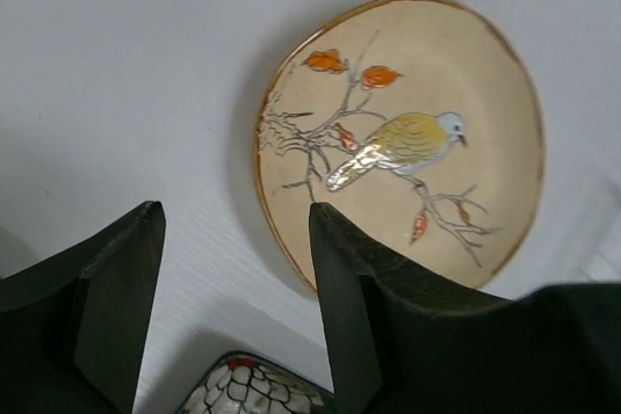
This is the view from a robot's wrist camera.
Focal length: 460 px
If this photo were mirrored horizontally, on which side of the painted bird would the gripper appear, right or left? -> right
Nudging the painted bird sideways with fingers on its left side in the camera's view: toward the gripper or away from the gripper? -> away from the gripper
